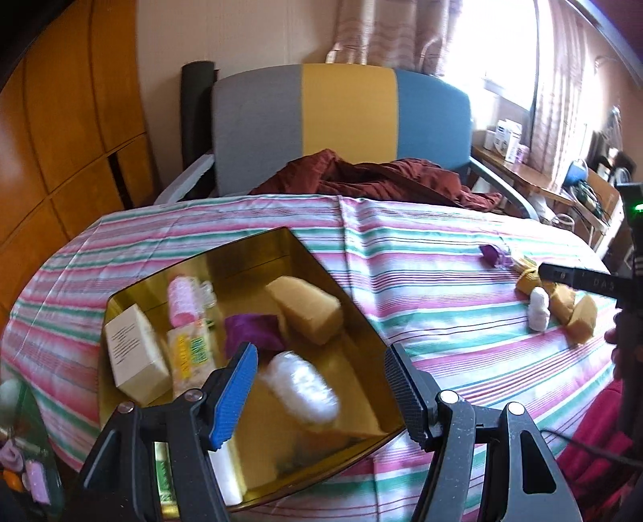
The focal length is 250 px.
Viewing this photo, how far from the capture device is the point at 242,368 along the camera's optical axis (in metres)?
0.098

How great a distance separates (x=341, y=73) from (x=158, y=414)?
1092 mm

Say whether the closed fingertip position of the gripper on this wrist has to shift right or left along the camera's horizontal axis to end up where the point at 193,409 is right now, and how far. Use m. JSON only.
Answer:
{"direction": "left", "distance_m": 0.042}

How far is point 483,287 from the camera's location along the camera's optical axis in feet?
1.056

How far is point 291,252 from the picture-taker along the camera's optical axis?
340 mm

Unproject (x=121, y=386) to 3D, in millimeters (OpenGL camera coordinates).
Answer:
(-189, -101, -163)

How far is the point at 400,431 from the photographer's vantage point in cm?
14.7

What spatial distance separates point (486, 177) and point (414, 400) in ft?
3.608

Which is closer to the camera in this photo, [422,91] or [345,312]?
[345,312]

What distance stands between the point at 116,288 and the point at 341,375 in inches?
15.64

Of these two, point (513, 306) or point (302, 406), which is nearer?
point (302, 406)

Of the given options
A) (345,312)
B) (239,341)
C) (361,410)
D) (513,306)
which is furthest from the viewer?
(513,306)

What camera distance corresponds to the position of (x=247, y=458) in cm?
17.4

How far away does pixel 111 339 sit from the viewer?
196mm

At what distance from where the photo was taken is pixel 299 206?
47.2 cm

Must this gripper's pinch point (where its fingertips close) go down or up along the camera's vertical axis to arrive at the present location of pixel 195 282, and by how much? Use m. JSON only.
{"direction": "up", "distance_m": 0.034}

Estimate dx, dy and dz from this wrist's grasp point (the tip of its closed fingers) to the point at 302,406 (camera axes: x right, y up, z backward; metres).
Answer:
(-0.014, -0.064, -0.047)

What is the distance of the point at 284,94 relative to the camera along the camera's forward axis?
2.482 feet

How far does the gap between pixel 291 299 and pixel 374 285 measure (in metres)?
0.146

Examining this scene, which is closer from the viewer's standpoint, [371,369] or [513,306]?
[371,369]

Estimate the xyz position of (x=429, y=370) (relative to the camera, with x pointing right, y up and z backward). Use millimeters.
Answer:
(117, -95, -231)

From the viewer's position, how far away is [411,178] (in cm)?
57.9

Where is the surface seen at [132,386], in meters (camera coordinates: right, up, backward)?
(-0.181, -0.102, -0.171)

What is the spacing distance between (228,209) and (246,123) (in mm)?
604

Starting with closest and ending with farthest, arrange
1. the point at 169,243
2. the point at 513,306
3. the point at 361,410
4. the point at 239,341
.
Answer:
the point at 361,410, the point at 239,341, the point at 513,306, the point at 169,243

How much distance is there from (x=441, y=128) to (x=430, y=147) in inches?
4.48

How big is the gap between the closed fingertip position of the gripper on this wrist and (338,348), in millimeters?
133
